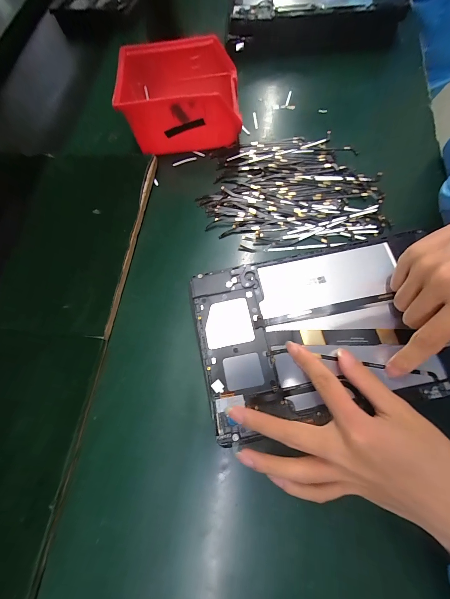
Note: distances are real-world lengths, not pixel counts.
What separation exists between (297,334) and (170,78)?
1.208 ft

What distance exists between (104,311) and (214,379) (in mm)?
134

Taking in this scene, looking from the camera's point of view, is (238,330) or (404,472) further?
(238,330)

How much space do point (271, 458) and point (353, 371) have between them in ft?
0.302

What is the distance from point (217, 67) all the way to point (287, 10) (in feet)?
0.488

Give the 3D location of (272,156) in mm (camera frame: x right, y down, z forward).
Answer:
(61, -183, 326)

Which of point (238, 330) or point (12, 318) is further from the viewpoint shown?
point (12, 318)

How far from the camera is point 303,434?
181mm

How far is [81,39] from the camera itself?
0.537m

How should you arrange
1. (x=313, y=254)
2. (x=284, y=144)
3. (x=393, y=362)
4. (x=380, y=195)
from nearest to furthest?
(x=393, y=362) → (x=313, y=254) → (x=380, y=195) → (x=284, y=144)

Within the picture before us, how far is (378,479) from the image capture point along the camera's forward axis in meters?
0.166

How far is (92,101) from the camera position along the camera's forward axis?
65.1 centimetres

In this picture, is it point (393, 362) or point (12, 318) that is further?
point (12, 318)

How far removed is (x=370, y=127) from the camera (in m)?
0.342

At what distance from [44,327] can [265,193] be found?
286 mm

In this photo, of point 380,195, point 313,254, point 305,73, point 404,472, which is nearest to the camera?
point 404,472

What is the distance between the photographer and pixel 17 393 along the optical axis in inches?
9.69

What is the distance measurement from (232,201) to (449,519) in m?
0.319

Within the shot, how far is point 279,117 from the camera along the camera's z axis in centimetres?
35.3

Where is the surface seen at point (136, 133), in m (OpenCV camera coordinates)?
(-0.108, -0.203, 0.311)

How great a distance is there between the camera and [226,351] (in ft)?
0.745

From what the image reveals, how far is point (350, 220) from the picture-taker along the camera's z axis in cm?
28.8

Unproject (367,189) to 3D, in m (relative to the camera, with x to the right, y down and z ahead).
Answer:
(0.166, -0.129, 0.299)
